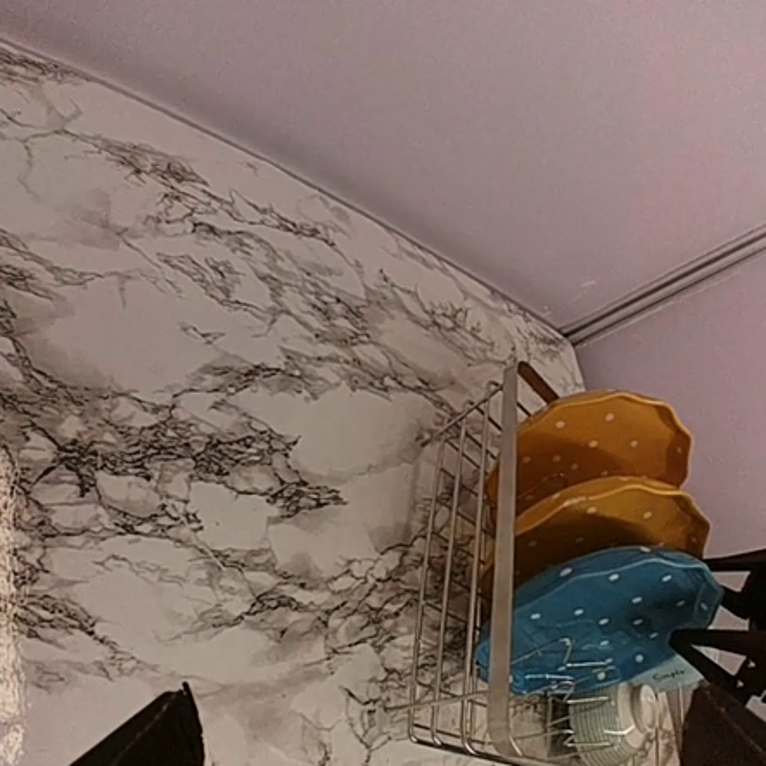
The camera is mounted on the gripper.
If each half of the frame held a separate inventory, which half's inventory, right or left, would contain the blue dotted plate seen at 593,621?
Right.
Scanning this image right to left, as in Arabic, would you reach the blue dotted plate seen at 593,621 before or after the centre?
Before.
